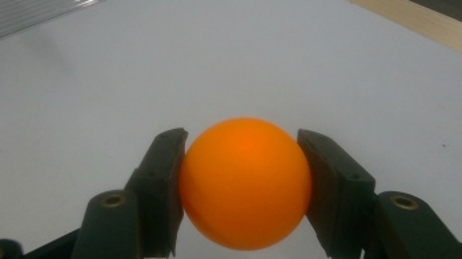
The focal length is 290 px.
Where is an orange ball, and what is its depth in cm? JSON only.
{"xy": [244, 175], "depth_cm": 7.1}
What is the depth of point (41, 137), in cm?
21.5
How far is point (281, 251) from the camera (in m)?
0.165
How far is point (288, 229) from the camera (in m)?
0.076
